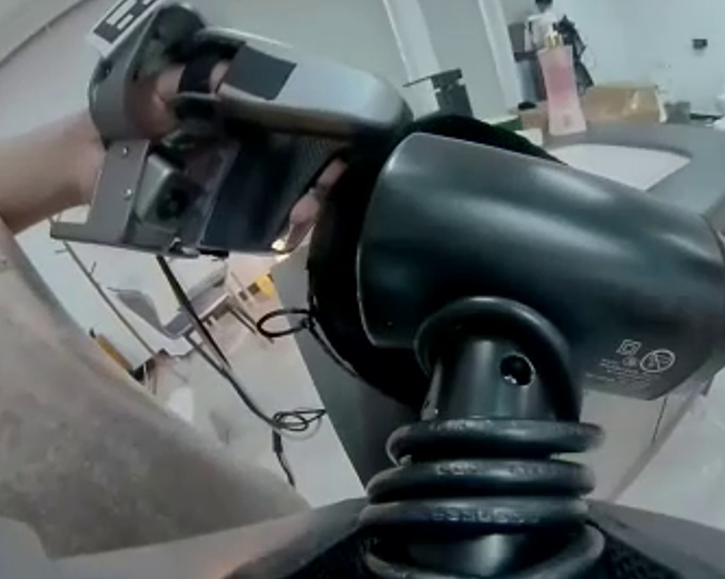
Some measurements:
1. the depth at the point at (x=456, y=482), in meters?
The point at (x=456, y=482) sits about 0.068 meters away.
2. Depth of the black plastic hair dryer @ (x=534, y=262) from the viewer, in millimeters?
90 millimeters.
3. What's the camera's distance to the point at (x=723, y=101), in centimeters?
Somewhere near 198.2 centimeters.
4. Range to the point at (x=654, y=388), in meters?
It's 0.080 meters away.
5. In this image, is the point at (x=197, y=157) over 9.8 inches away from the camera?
no
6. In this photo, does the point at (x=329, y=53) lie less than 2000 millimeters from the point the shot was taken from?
no
